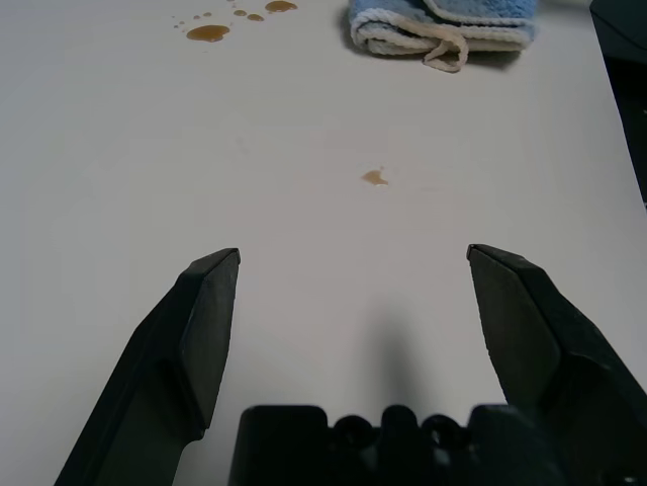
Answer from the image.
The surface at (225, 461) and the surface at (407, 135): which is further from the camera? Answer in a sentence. I think the surface at (407, 135).
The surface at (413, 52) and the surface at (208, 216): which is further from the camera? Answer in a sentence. I think the surface at (413, 52).
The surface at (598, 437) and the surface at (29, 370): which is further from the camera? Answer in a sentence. I think the surface at (29, 370).
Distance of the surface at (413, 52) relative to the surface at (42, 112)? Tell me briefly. Straight line: 10.7 in.
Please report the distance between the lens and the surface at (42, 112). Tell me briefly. Roughly 9.2 in.
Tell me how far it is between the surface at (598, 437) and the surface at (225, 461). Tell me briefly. Just about 4.4 in.
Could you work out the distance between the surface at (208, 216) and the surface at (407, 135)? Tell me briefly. Straight line: 5.6 in.
